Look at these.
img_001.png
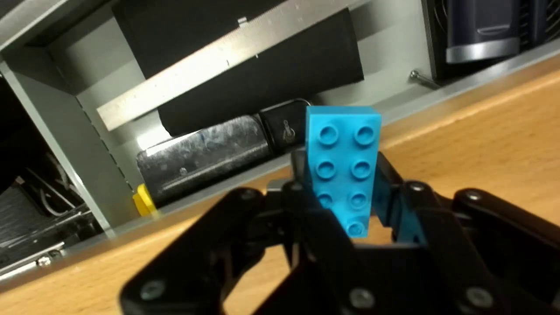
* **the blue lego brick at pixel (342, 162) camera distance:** 14.8 cm
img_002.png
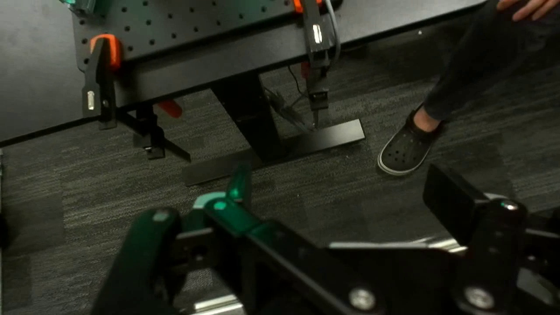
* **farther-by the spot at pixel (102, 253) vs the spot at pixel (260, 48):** 74.7 cm
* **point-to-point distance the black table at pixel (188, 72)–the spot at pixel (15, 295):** 123.0 cm
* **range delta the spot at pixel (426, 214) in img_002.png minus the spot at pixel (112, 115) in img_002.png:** 70.5 cm
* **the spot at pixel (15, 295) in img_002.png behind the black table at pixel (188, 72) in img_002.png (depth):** 72.9 cm
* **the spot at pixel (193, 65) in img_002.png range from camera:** 38.1 cm
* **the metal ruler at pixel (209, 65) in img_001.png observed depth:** 27.2 cm
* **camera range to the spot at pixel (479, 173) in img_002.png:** 105.6 cm
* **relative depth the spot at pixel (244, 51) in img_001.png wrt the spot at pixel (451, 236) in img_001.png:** 17.3 cm
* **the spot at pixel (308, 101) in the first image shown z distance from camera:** 27.9 cm
